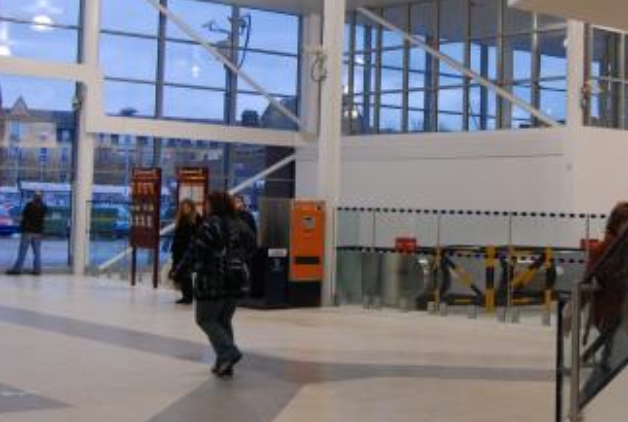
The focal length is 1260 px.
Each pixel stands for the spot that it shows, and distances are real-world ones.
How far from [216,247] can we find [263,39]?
20466 mm

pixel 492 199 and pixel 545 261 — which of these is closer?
pixel 545 261

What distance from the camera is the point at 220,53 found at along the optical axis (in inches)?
1119

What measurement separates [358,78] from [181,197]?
1014cm

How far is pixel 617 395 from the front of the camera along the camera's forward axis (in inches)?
281

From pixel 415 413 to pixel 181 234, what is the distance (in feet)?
31.9

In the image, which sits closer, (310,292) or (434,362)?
(434,362)

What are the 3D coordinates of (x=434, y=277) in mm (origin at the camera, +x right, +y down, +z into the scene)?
(1788, 972, 18684)

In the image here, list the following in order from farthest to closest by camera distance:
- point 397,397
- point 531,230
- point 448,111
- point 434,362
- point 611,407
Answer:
point 448,111 > point 531,230 > point 434,362 > point 397,397 > point 611,407

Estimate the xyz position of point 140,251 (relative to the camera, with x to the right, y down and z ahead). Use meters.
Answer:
(-4.15, 0.96, 30.97)

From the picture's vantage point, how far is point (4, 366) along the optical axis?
1148 centimetres

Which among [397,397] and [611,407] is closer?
[611,407]

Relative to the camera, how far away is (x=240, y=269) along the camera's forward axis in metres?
10.9

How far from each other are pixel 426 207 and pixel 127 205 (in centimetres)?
703

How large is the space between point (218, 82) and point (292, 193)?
336cm

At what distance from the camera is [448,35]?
27802mm

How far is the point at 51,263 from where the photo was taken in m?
28.4

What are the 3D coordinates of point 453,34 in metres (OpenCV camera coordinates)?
(3.11, -3.93, 27.67)

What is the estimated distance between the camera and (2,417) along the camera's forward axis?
891 centimetres

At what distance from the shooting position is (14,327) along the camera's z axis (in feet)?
48.8

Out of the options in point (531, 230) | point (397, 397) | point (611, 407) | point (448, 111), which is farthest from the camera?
point (448, 111)

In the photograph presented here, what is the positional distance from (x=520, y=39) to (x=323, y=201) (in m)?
7.98

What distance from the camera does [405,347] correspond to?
13.9m
